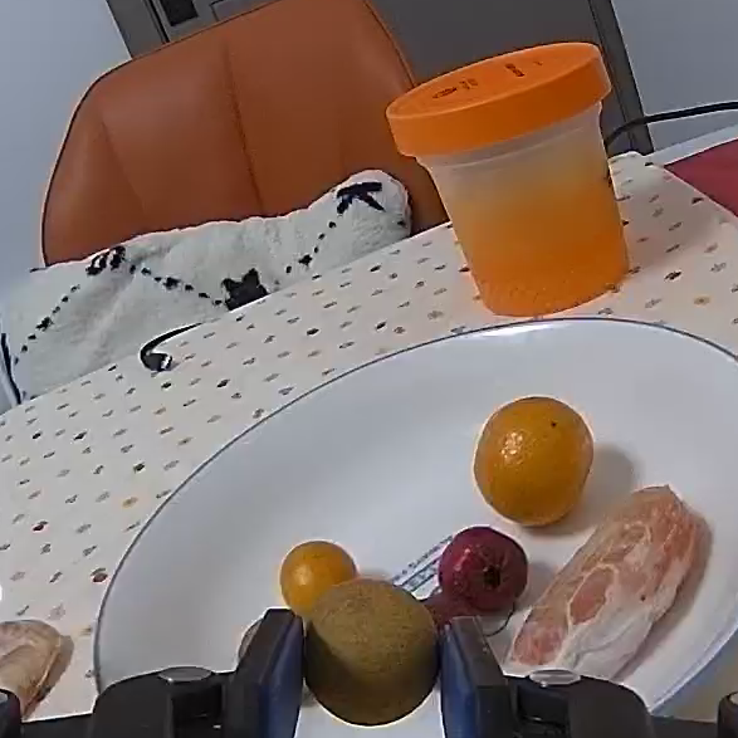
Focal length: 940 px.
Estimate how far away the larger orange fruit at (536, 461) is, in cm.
28.7
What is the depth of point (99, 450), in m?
0.487
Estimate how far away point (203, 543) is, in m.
0.315
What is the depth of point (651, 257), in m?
0.439
